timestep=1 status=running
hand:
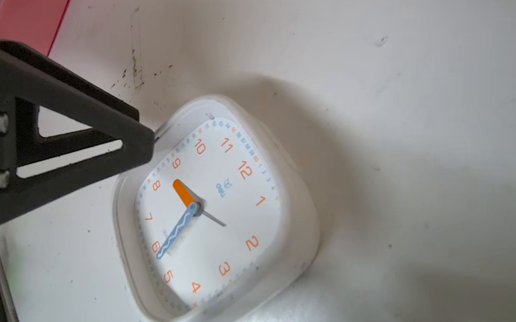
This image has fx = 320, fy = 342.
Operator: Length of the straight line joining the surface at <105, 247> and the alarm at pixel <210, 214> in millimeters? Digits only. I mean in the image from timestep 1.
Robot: 121
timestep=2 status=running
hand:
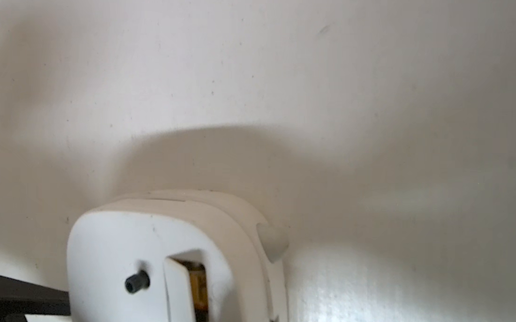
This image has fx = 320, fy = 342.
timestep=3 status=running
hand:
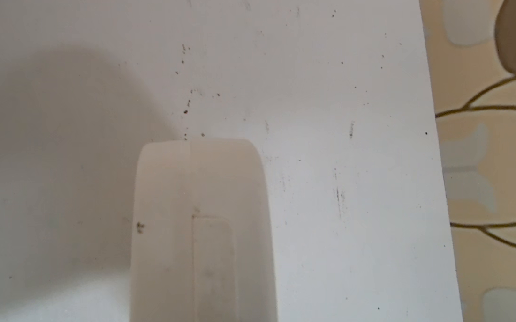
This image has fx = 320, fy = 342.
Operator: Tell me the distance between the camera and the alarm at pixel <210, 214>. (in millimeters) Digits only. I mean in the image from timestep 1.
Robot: 147
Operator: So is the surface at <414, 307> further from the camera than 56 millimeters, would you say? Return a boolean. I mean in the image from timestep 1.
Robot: true
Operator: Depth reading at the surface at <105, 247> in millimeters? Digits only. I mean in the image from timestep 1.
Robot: 218
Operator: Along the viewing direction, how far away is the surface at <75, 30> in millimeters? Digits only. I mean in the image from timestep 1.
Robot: 336
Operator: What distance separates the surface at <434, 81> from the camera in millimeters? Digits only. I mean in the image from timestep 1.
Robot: 134
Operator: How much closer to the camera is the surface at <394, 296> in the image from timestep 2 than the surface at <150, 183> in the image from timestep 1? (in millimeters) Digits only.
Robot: 53
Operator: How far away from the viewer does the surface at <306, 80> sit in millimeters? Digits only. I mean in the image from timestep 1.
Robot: 162
